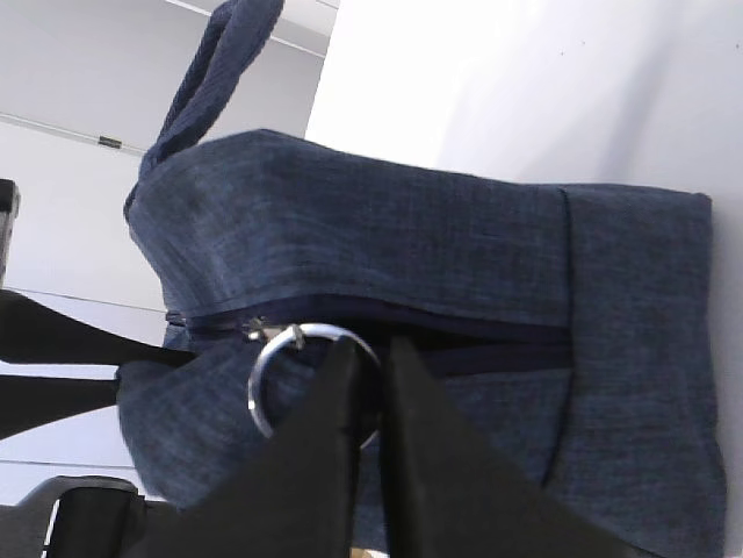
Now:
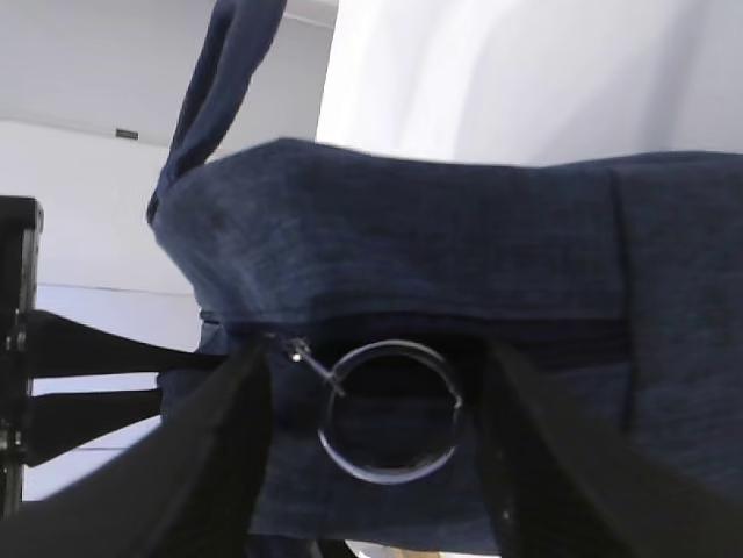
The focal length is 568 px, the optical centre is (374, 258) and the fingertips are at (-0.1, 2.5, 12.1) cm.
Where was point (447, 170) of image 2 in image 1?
[415, 173]
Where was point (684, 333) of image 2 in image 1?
[622, 347]
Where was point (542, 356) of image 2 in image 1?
[487, 355]
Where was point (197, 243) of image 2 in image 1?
[172, 228]
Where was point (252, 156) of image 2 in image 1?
[232, 142]
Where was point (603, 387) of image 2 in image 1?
[543, 390]
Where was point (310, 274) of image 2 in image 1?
[276, 254]
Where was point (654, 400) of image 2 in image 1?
[589, 407]
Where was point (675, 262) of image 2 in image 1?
[617, 280]
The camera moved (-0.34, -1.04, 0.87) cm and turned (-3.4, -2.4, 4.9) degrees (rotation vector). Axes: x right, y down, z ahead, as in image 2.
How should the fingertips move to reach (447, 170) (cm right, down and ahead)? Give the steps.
Match in image 1: (415, 173)
Lens distortion: small
Without the rotation = (415, 173) rotated by (3.4, 2.4, -4.9) degrees = (431, 134)
Shift in y = 134 - 170 = -36 px
Pixels from centre = 134 - 258 = -124 px
Depth = (focal length * move down - pixels from centre * move ahead) / shift = (568 * (-1.04) - (-124) * 0.87) / (-36) = (-590.72 - (-107.88)) / (-36) = -482.84 / (-36) = 13.4 cm
Right of the camera = (x - centre x) * depth / focal length = (447 - 374) * 13.4 / 568 = 1.7 cm
Down from the camera = (y - centre y) * depth / focal length = (170 - 258) * 13.4 / 568 = -2.1 cm
Offset = (right, down, depth) - fingertips = (1.7, -2.1, 13.4) - (-0.1, 2.5, 12.1) = (1.8, -4.6, 1.3) cm
Between the fingers? no
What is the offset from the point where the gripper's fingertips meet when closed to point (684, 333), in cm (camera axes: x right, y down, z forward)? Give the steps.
Match in image 1: (622, 347)
Lens distortion: small
Without the rotation = (622, 347) rotated by (3.4, 2.4, -4.9) degrees = (655, 291)
Shift in y = 291 - 333 = -42 px
Pixels from centre = 291 - 258 = 33 px
Depth = (focal length * move down - pixels from centre * move ahead) / shift = (568 * (-1.04) - 33 * 0.87) / (-42) = (-590.72 - 28.71) / (-42) = -619.43 / (-42) = 14.7 cm
Right of the camera = (x - centre x) * depth / focal length = (684 - 374) * 14.7 / 568 = 8.0 cm
Down from the camera = (y - centre y) * depth / focal length = (333 - 258) * 14.7 / 568 = 1.9 cm
Offset = (right, down, depth) - fingertips = (8.0, 1.9, 14.7) - (-0.1, 2.5, 12.1) = (8.1, -0.6, 2.6) cm
Between the fingers? no
